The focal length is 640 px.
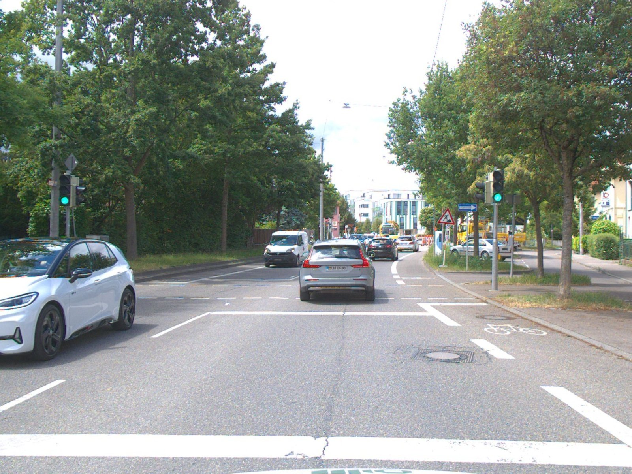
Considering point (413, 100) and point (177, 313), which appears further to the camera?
point (413, 100)

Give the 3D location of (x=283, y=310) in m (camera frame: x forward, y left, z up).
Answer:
(13.70, 0.69, -1.51)

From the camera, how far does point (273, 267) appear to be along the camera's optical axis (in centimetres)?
3227

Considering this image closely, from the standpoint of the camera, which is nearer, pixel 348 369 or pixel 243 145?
pixel 348 369

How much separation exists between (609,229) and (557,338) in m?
47.2

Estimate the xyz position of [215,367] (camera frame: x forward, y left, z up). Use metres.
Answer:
(7.67, 1.21, -1.49)

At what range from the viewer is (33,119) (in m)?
13.7

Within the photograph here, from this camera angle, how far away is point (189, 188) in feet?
124

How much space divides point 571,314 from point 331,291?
5.30 meters

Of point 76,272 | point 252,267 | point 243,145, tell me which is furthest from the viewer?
point 243,145

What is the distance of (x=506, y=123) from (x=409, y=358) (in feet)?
25.3

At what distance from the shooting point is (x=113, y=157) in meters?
23.7

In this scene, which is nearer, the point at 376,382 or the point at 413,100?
the point at 376,382

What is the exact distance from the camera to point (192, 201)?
42.1m

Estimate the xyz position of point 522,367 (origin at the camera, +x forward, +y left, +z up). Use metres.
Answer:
(7.66, -2.49, -1.50)

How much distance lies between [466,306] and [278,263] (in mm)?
19986

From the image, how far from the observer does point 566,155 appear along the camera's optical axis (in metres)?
15.3

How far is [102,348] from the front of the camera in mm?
9003

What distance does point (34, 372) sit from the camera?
25.1 feet

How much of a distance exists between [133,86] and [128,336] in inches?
767

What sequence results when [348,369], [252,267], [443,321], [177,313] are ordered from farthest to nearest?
1. [252,267]
2. [177,313]
3. [443,321]
4. [348,369]

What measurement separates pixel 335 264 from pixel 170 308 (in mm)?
3859

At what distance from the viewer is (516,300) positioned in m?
15.0
